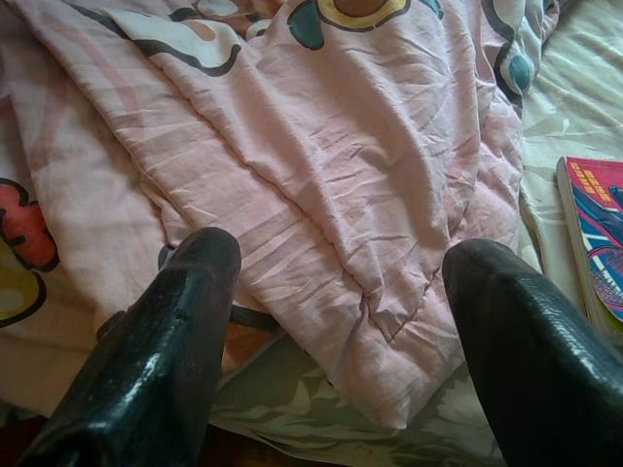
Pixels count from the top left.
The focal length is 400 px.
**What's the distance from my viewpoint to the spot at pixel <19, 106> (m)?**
The z-distance from the camera to the spot at pixel <19, 106> is 0.224 meters.

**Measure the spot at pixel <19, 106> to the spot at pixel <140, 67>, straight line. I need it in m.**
The Euclidean distance from the spot at pixel <19, 106> to the spot at pixel <140, 67> measures 0.070 meters.

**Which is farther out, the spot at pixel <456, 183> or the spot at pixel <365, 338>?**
Of the two, the spot at pixel <456, 183> and the spot at pixel <365, 338>, the farther is the spot at pixel <456, 183>.

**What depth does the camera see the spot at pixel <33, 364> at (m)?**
From where the picture was taken, the spot at pixel <33, 364> is about 0.224 meters away.

